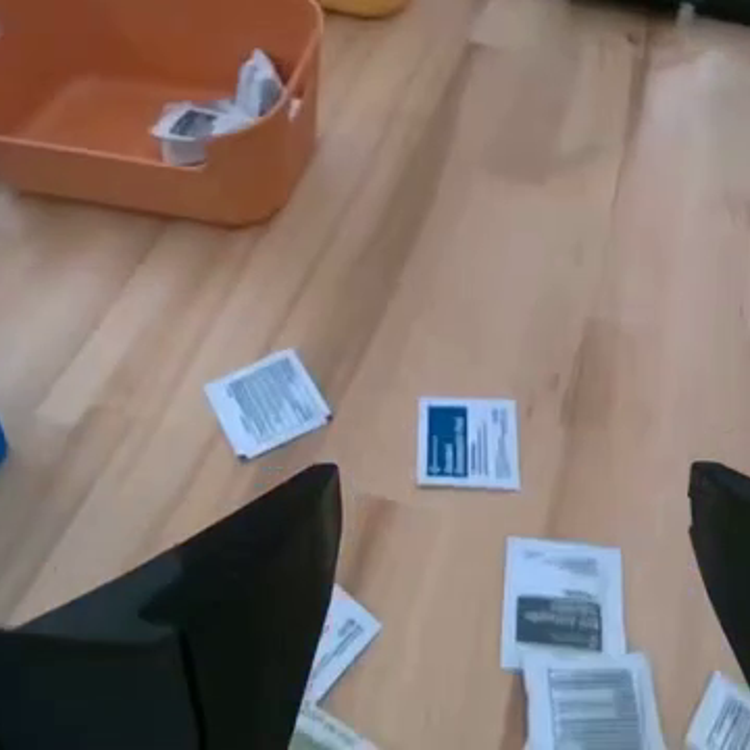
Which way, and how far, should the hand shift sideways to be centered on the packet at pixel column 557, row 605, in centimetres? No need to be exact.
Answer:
right 3
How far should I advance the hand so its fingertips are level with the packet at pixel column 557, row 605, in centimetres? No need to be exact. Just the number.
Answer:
14
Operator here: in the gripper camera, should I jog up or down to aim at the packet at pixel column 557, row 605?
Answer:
down
